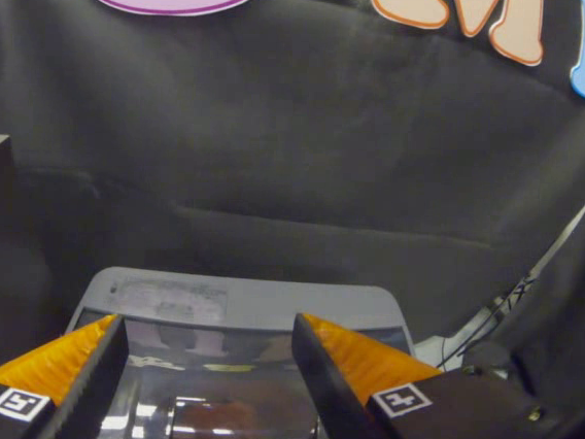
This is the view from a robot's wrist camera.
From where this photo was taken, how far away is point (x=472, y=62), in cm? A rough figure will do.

35cm

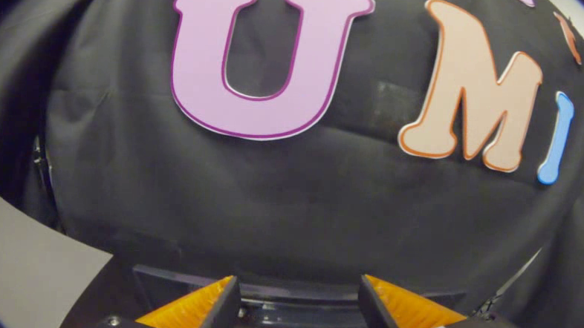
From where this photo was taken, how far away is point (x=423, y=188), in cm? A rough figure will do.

36cm

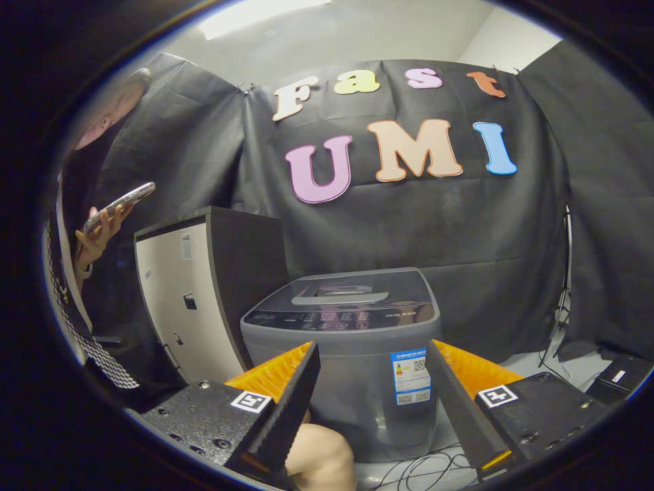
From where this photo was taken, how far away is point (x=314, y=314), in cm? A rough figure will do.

40cm

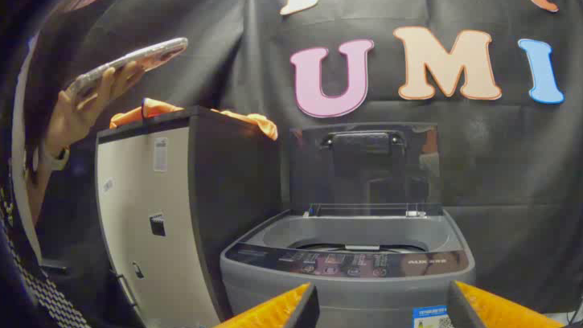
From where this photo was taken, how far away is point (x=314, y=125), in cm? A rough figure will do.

87cm

